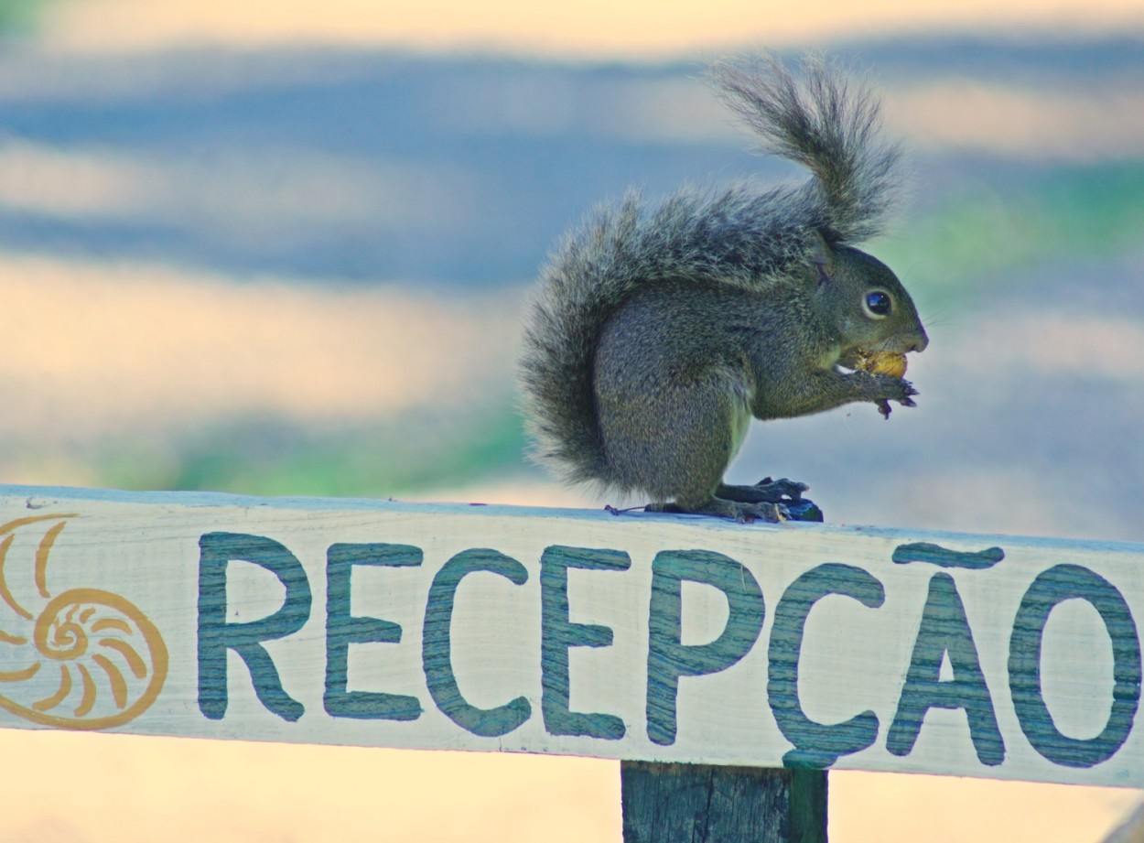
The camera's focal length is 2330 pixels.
The squirrel has a width of 4.9 in.
In this image, the depth of the wooden post at pixel (x=723, y=794) is roughly 28.2 in.
In camera coordinates, the squirrel has a depth of 32.8 in.
